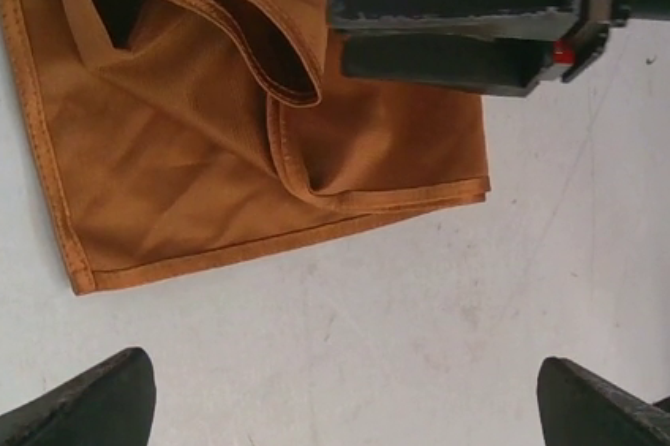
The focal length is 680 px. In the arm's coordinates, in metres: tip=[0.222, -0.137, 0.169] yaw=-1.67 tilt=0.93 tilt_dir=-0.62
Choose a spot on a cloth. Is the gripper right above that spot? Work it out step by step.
Cloth: pixel (220, 157)
Going straight down, the gripper lands at: (125, 298)
Gap right in the image ≈ 0.043 m
Gap up in the image ≈ 0.060 m
Image right, in the arm's axes = (cos(yaw), sin(yaw)) = (cos(-1.67), sin(-1.67)) = (-0.099, -0.995)
Image up, in the arm's axes = (-sin(yaw), cos(yaw)) = (0.995, -0.099)
Move = gap right × image right + gap up × image up = 0.043 × (-0.099, -0.995) + 0.060 × (0.995, -0.099) = (0.055, -0.049) m
Target = tip + move = (0.222, -0.137) + (0.055, -0.049) = (0.277, -0.186) m
Length of the move = √(0.055² + (-0.049)²) = 0.074 m
Lined up (within 0.02 m)? 0.074 ≥ 0.02, so no
